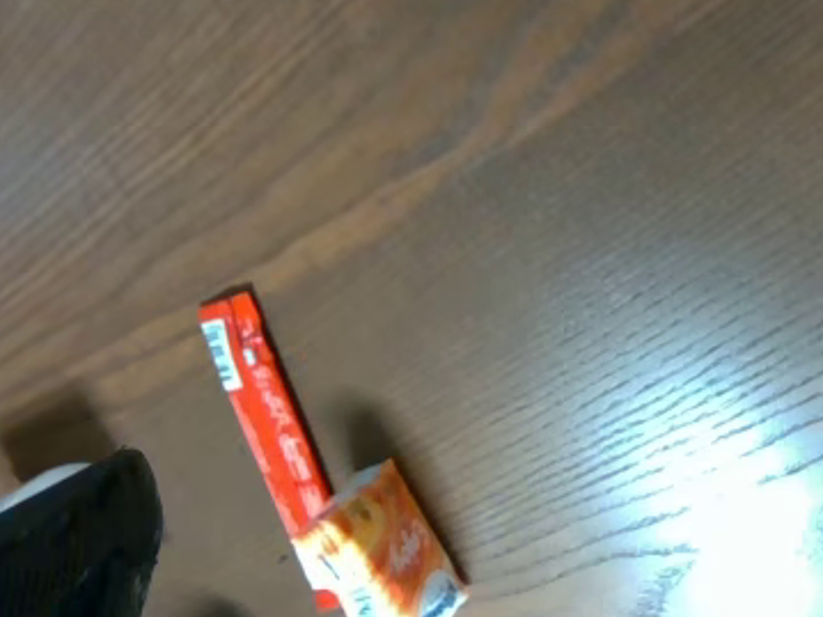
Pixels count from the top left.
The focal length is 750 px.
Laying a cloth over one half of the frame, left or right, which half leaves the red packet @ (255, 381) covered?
Left
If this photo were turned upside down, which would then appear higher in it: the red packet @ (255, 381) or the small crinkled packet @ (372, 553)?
The small crinkled packet
